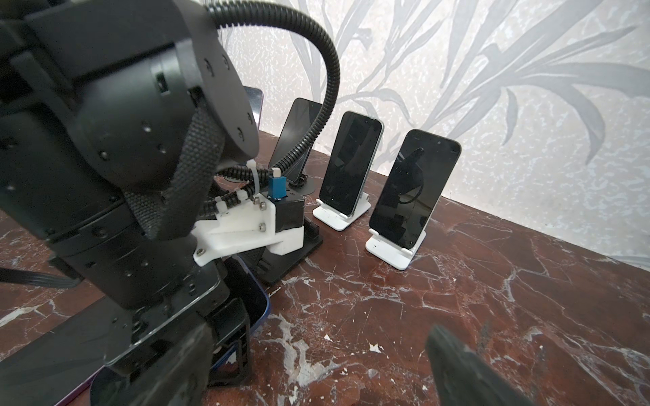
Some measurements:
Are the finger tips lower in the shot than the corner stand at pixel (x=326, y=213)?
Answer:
Yes
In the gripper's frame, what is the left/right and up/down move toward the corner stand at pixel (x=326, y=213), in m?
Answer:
0.012 m to the right, 0.106 m down
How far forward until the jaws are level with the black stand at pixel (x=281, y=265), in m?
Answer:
About 0.177 m
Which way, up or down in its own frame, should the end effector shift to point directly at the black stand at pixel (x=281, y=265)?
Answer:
Down
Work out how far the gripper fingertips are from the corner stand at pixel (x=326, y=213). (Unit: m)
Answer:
About 0.313 m
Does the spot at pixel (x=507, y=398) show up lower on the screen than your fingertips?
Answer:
Yes
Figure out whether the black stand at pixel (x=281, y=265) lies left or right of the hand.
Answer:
Left
